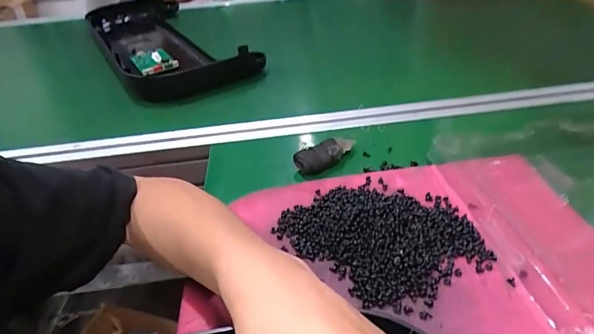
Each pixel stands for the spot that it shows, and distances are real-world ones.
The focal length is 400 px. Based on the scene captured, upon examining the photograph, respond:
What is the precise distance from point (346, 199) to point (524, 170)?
0.174 m

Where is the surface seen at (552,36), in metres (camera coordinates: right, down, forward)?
(0.591, -0.302, 0.916)

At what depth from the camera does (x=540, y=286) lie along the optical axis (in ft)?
0.913

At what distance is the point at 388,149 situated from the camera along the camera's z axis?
0.431 meters

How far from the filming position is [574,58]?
0.966m

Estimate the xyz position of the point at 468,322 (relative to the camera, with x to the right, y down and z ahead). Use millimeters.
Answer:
(114, 103, 263)

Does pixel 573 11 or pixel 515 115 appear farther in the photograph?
pixel 573 11

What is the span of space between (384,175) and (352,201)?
0.056 meters

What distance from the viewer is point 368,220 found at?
12.64 inches

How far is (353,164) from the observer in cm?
42.0

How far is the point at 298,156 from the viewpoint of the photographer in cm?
41.9

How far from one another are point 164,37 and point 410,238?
754 mm

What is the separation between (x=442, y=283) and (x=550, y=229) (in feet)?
0.357

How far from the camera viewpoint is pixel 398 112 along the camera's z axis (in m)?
0.493

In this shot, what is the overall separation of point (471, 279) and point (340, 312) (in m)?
0.146

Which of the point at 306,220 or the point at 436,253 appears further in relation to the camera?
the point at 306,220

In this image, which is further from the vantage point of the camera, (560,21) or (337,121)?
(560,21)

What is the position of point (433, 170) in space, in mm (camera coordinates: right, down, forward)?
(135, 3, 391)

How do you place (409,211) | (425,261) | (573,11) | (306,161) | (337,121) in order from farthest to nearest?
(573,11) > (337,121) > (306,161) > (409,211) > (425,261)

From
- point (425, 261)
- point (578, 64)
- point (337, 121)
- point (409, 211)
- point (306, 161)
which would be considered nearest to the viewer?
point (425, 261)

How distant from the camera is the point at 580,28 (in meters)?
0.901

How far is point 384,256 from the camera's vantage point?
29.9 cm

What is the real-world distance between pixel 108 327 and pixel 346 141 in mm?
873
